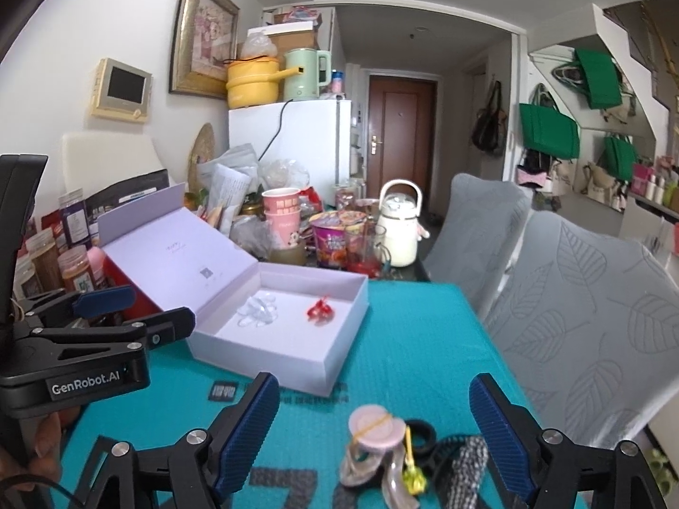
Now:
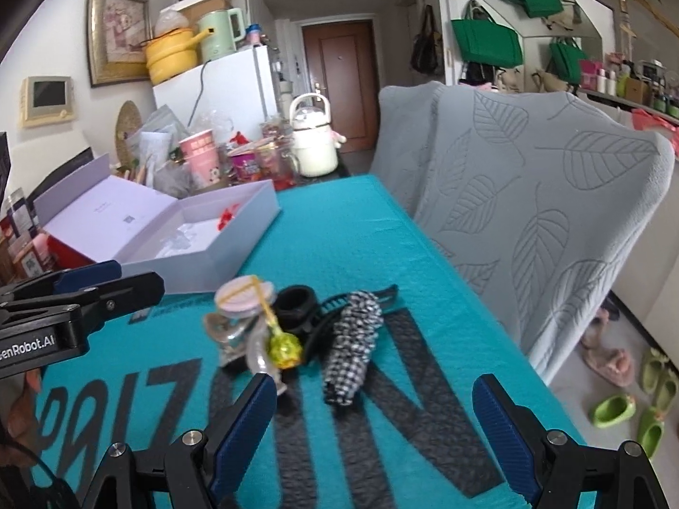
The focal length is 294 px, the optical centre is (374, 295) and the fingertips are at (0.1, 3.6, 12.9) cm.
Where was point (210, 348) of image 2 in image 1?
[324, 460]
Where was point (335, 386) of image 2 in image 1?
out of view
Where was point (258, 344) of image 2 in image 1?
[393, 477]
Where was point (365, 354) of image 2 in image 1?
[477, 489]
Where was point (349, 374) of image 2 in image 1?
[470, 507]
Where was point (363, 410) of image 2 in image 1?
out of view
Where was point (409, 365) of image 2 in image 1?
[504, 497]
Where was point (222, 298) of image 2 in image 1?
[359, 431]
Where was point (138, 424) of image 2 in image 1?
out of view
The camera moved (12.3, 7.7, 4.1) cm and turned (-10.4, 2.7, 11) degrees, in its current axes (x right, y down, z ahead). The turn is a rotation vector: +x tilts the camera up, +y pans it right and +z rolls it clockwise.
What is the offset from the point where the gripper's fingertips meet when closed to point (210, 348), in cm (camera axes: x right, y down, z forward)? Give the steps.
In image 1: (324, 460)
Lens distortion: too large to triangulate
Depth by eye ≈ 25.0 cm
Right of the camera ≈ -15.9 cm
Down from the camera ≈ 5.1 cm
From the fingertips = (right, down, depth) - fingertips = (-15.9, 5.1, 25.0) - (0.1, 3.6, 12.9) = (-16.0, 1.5, 12.1) cm
Is that point where the fingertips would close? no
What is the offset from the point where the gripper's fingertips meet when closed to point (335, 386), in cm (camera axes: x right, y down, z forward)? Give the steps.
In image 1: out of view, so can't triangulate
Depth by eye ≈ 18.9 cm
Right of the camera ≈ -2.6 cm
Down from the camera ≈ 6.1 cm
From the fingertips = (right, down, depth) - fingertips = (-2.6, 6.1, 18.9) - (0.1, 3.6, 12.9) = (-2.7, 2.5, 6.0) cm
Is that point where the fingertips would close? no
